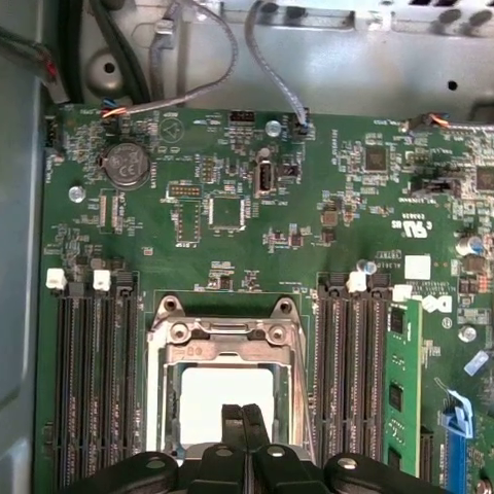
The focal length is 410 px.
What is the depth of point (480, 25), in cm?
22.1
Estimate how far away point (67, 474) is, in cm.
19.2
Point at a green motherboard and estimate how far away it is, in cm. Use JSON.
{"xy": [228, 211], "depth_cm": 19.9}
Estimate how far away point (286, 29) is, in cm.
21.8
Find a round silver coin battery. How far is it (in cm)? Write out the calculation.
Location: (126, 162)
Opposite edges: (101, 166), (149, 166)
Size in the image = 149 - 101 = 48 px
Actual size ≈ 2.3 cm
Distance from the camera = focal length * actual size / size in the image = 410 * 2.3 / 48 = 19.6 cm
